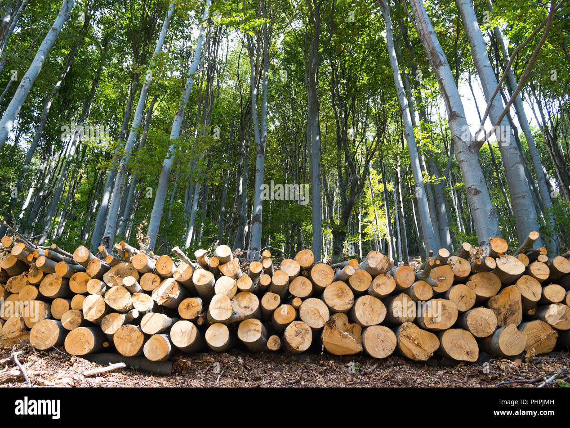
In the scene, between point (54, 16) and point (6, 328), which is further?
point (54, 16)

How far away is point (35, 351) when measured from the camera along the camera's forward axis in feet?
10.1

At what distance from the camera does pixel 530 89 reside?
41.6 ft

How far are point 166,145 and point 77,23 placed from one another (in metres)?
8.90

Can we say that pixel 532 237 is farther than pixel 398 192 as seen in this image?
No

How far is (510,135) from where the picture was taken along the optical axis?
4593mm

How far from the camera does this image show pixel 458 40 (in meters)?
10.4

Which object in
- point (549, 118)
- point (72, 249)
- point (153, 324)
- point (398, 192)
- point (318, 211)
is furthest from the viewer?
point (398, 192)

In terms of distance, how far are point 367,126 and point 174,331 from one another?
464 inches

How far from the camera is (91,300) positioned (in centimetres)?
309

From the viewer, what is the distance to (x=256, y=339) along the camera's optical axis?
9.64 feet

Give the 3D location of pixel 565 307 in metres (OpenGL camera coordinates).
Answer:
(2.94, -0.98, -2.97)

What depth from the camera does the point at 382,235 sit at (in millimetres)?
23530

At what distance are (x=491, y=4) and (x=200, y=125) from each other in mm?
9854

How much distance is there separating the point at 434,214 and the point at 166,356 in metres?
8.69

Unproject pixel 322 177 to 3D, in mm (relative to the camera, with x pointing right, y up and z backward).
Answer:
(2704, 2591, -20443)

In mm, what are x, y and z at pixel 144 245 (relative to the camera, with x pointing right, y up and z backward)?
(-1738, -384, -3501)

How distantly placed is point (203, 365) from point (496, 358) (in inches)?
118

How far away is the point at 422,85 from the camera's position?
7976 mm

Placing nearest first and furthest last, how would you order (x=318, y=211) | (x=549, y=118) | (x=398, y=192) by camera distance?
(x=318, y=211) → (x=549, y=118) → (x=398, y=192)

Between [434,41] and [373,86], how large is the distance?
6.68 meters

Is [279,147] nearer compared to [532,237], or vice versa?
[532,237]

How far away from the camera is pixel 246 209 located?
1123cm
